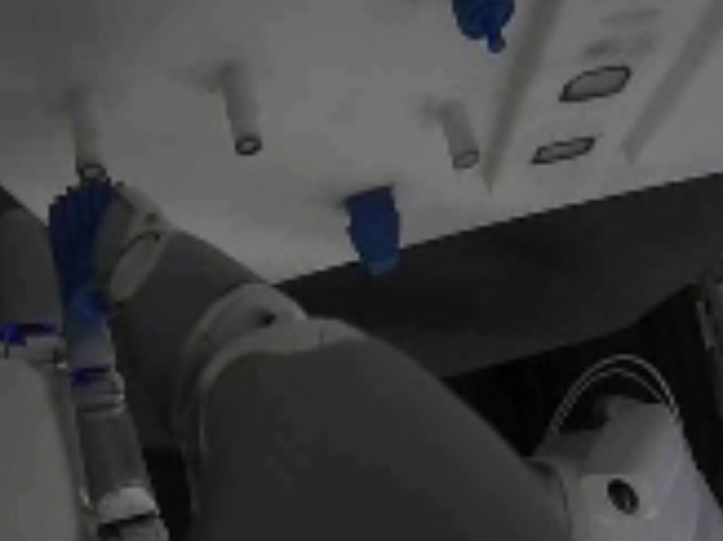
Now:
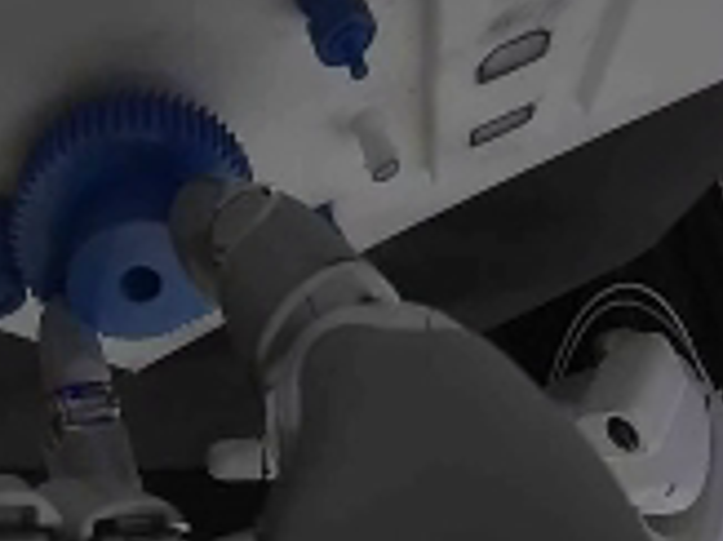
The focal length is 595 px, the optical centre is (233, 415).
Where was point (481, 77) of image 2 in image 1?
[563, 96]
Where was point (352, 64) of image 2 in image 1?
[490, 37]
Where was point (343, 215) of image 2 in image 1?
[405, 202]
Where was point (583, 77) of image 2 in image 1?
[635, 128]
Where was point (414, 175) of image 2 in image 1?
[477, 178]
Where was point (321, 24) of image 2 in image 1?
out of view
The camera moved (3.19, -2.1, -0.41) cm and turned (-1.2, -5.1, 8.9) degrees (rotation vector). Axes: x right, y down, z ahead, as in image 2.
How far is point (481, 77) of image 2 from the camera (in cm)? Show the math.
Same point in image 1: (563, 96)
Lens distortion: too large to triangulate
Depth by eye ~ 15.4 cm
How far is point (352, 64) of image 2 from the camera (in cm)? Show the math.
Same point in image 1: (490, 37)
Lens distortion: too large to triangulate
Depth by eye ~ 11.4 cm
